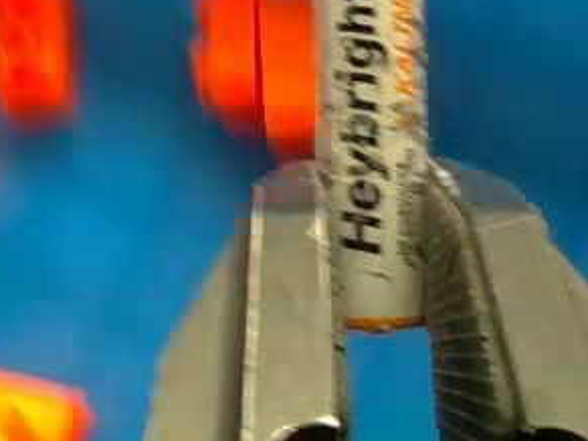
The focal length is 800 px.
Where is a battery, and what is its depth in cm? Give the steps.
Position in the image: (372, 136)
Opposite edges: (317, 132), (424, 129)
Size in pixels = sqrt((424 - 317)^2 + (132 - 129)^2) = 107 px
Physical size ≈ 1.3 cm
Depth = focal length * physical size / size in pixels = 800 * 1.3 / 107 = 9.7 cm
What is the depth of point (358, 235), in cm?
9.3
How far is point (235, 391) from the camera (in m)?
0.063
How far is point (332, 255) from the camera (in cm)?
7.6
